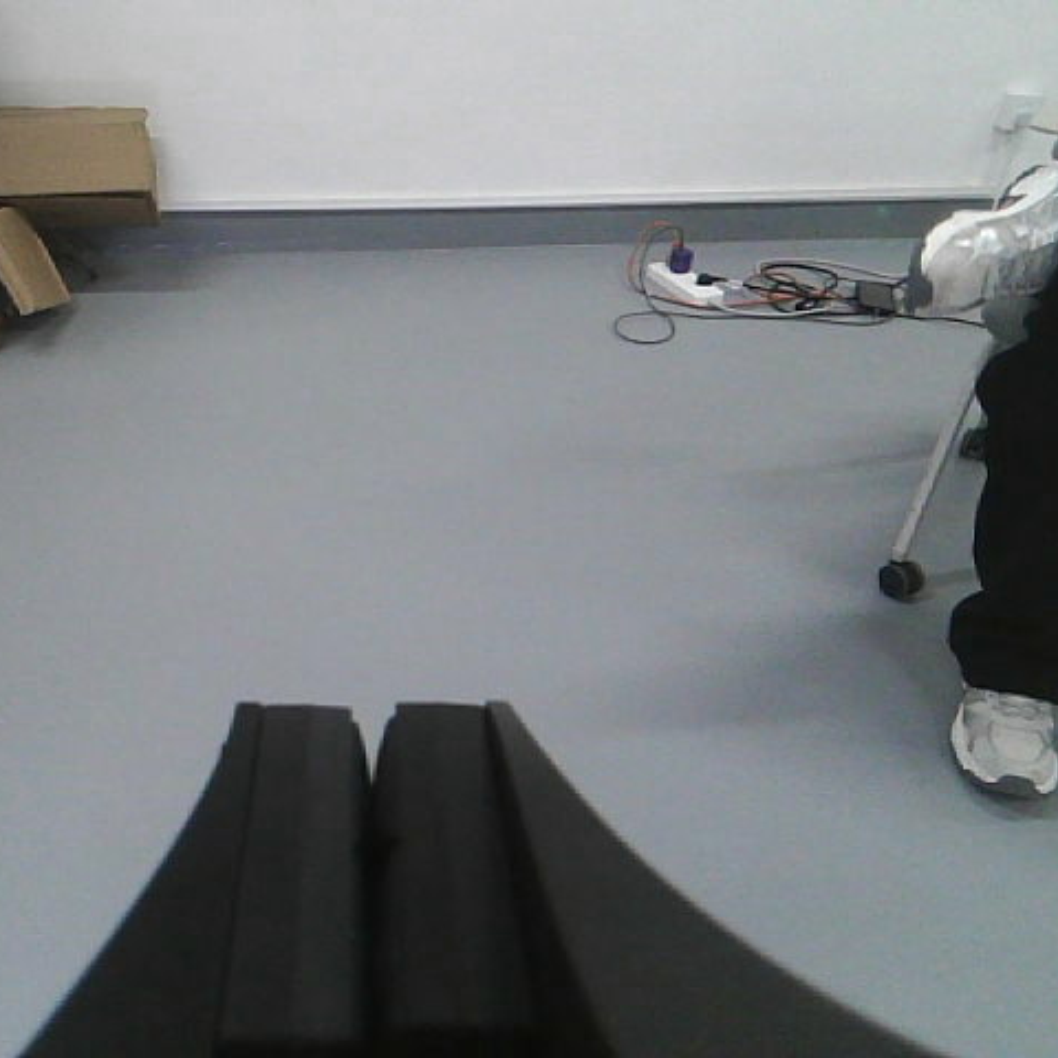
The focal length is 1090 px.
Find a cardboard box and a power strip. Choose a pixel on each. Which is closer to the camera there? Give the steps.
Cardboard box: at (76, 166), depth: about 232.3 cm
Power strip: at (668, 285), depth: about 257.0 cm
Comparison: 232.3 < 257.0
Closer to the camera: cardboard box
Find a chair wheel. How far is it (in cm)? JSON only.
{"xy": [898, 578], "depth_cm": 161.1}
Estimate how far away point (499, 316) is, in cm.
245.5
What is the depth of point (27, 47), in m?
2.46
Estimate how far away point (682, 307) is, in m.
2.52
